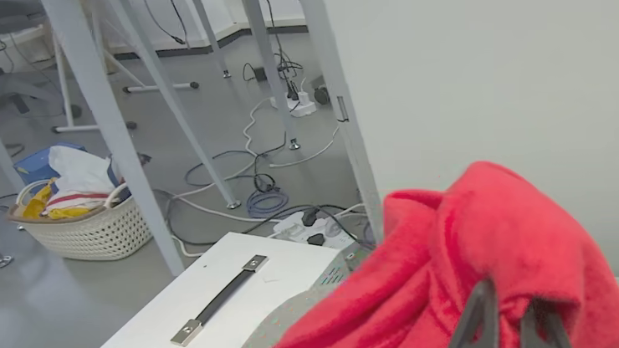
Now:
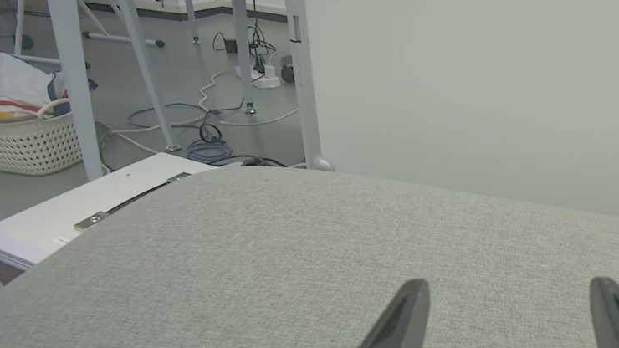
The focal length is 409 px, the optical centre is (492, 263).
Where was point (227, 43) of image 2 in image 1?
[256, 72]
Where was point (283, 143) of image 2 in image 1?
[334, 176]
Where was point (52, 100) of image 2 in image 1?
[114, 187]
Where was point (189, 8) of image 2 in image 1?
[212, 39]
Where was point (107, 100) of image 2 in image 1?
[161, 162]
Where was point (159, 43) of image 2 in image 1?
[193, 85]
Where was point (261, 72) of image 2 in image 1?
[295, 99]
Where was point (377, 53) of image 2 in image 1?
[433, 120]
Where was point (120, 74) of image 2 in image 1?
[165, 128]
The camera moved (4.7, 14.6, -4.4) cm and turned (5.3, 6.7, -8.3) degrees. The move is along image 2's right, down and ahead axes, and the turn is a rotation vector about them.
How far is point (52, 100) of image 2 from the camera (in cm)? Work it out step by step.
Same point in image 1: (114, 187)
Lens distortion: too large to triangulate
Depth by eye: about 93.7 cm
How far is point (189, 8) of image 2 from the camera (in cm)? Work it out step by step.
Same point in image 1: (212, 39)
Lens distortion: too large to triangulate
Depth by eye: about 198.6 cm
